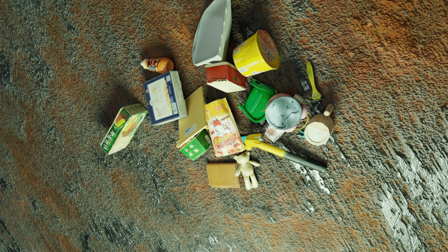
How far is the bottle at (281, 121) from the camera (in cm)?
112.4
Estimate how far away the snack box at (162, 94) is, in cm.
125.7
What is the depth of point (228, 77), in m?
1.060
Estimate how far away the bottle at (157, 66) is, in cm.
127.6
